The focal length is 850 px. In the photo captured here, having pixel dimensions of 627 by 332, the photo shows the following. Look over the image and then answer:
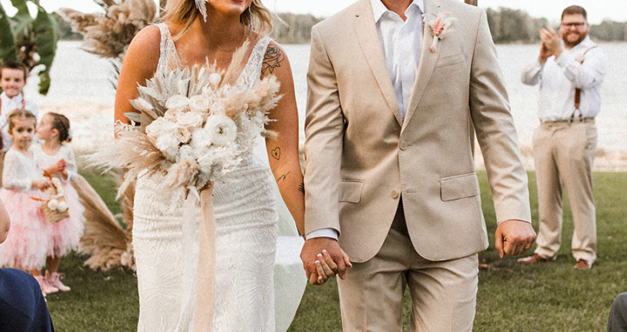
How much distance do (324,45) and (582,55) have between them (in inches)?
221

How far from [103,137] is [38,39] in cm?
889

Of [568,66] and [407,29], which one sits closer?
[407,29]

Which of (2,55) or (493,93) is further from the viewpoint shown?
(2,55)

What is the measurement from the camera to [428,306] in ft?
11.1

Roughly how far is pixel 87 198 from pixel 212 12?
470 centimetres

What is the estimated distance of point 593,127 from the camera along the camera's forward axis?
8382mm

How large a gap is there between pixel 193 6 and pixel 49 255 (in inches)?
171

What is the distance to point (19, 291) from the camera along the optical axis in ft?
13.1

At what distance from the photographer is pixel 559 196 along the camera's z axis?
28.5 ft

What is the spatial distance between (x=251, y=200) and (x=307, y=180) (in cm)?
23

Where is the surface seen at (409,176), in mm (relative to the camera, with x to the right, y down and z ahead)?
(372, 40, 3306)

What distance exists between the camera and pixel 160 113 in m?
3.03

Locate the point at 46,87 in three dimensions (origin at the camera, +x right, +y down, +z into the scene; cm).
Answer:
(-362, -107, 1152)

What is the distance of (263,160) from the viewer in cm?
349

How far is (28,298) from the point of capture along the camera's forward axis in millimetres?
4029

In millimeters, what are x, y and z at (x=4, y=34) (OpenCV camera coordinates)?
(-3998, -1692, 10993)

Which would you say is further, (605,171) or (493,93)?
(605,171)

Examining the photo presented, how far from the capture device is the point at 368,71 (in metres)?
3.29

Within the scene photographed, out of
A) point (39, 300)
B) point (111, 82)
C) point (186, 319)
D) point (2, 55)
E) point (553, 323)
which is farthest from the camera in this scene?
point (2, 55)

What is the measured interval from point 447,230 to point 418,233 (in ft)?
0.36

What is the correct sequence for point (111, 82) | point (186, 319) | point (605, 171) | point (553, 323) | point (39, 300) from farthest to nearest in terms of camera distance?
point (605, 171) > point (111, 82) > point (553, 323) > point (39, 300) > point (186, 319)

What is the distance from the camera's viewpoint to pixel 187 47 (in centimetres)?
338
